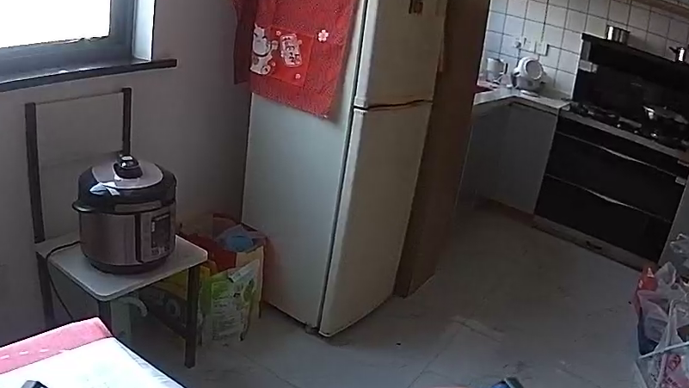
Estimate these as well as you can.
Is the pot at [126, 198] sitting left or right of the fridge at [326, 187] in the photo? left
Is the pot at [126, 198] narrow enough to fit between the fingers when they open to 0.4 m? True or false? true
